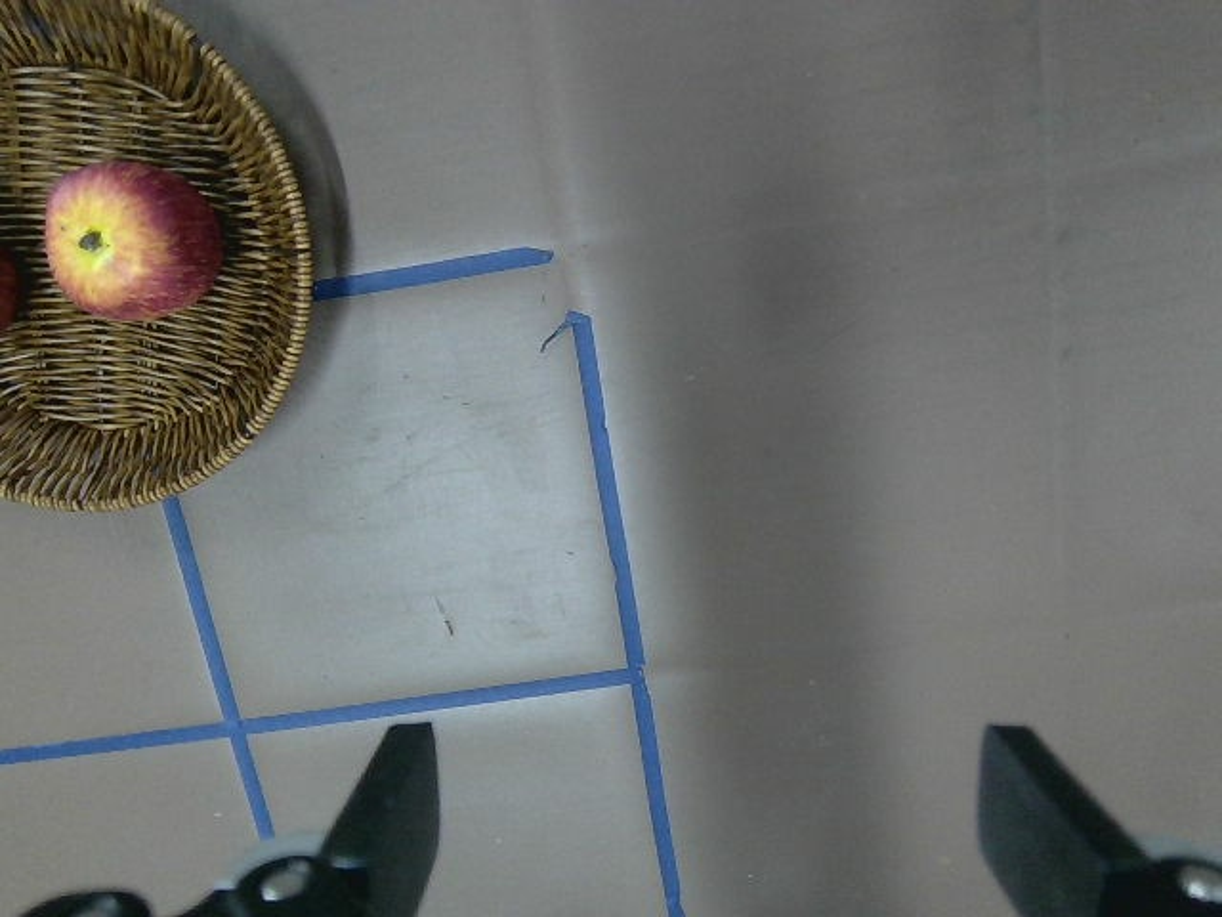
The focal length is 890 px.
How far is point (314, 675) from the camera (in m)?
0.512
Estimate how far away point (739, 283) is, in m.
0.449
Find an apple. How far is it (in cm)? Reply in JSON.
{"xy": [130, 237], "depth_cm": 38.2}
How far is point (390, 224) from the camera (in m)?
0.444
